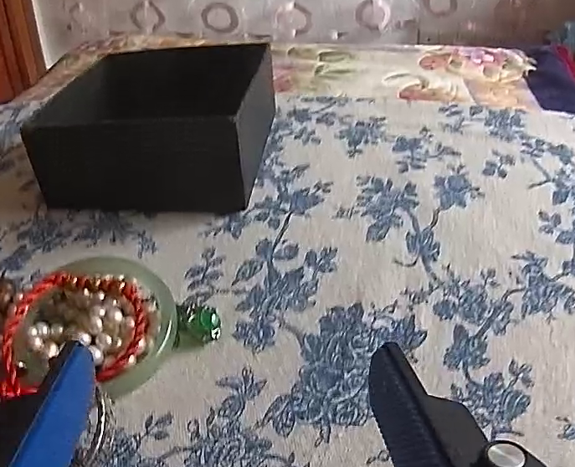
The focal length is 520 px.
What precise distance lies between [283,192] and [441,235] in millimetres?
92

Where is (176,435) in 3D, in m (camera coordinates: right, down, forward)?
(-0.039, 0.073, 0.172)

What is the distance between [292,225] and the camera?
269mm

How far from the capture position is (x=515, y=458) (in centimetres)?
7.3

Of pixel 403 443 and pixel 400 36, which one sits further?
pixel 400 36

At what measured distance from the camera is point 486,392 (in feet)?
0.589

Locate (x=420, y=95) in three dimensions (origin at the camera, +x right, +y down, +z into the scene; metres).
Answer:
(0.312, -0.314, 1.138)

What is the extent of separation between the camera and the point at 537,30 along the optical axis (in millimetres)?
1904

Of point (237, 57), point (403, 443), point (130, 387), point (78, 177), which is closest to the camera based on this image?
point (403, 443)

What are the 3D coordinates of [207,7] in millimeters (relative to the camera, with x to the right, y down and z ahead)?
(-328, -977, 2065)

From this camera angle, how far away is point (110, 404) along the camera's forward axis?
18.2 centimetres

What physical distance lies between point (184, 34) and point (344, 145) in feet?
6.717

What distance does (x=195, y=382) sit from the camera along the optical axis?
19.1cm

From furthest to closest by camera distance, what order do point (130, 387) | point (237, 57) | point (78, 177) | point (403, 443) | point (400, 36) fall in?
point (400, 36) > point (237, 57) > point (78, 177) > point (130, 387) > point (403, 443)

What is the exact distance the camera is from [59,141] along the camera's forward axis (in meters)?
0.261

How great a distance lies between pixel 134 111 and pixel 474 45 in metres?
2.003

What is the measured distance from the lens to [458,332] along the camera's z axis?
205 millimetres

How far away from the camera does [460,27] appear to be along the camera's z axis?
6.473 ft

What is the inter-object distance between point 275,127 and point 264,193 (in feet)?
0.280

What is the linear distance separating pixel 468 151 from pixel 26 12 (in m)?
2.370

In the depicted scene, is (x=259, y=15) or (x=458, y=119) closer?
(x=458, y=119)

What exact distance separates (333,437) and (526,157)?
0.236 metres

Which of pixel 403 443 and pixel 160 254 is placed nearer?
pixel 403 443
